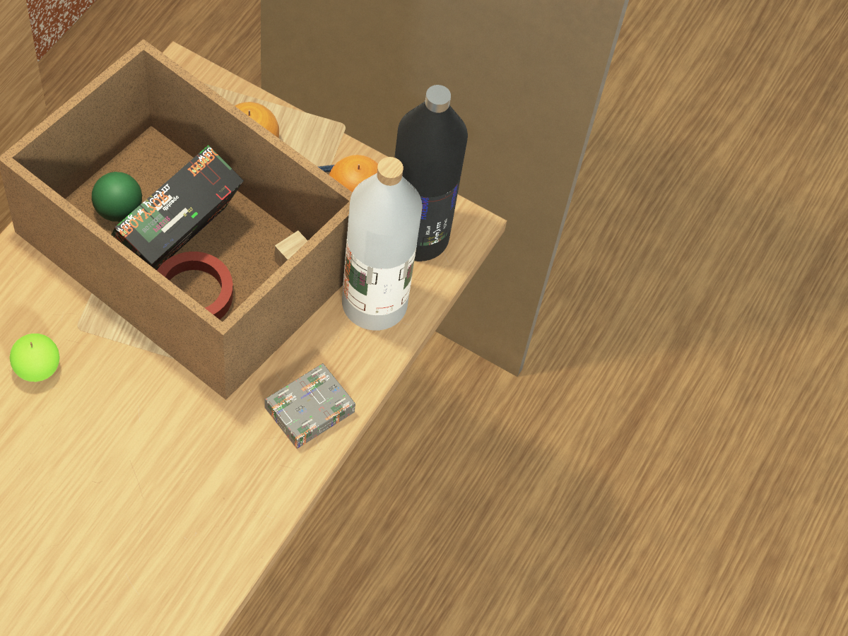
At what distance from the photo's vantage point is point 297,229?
2225 millimetres

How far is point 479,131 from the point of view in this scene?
102.17 inches

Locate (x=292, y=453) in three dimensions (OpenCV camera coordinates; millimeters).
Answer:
(-166, 171, 2080)

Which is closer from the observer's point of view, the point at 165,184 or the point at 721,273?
the point at 165,184

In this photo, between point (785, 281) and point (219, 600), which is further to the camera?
point (785, 281)

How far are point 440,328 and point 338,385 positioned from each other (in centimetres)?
105.3

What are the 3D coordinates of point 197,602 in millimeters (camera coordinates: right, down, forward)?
(-271, 340, 1972)

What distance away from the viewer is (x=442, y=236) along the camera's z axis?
2.205 meters

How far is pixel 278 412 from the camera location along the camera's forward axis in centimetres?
207.7

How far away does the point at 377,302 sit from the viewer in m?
2.115

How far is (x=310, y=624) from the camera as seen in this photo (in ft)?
9.354

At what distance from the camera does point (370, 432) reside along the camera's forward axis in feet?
9.988

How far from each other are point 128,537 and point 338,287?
1.442ft

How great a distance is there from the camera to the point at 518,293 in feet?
9.513

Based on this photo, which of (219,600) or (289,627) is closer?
(219,600)

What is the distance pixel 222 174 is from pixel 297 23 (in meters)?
0.565

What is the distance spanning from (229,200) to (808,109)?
1714mm

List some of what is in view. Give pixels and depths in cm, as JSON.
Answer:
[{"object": "bottle", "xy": [433, 166], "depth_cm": 204.5}]
